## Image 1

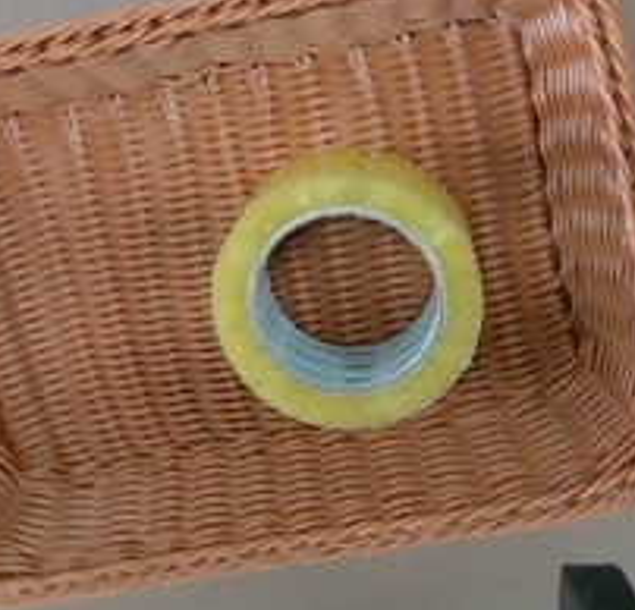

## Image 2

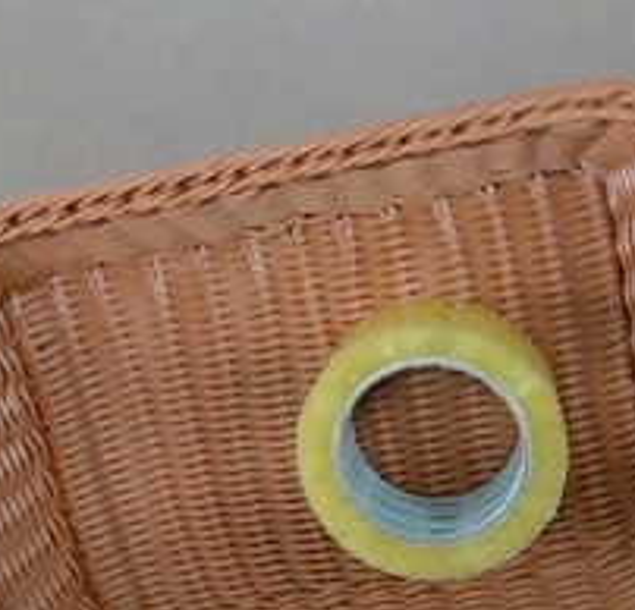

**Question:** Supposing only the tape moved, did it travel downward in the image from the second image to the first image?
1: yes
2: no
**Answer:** 2

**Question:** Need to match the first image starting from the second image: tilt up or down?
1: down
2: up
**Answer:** 1

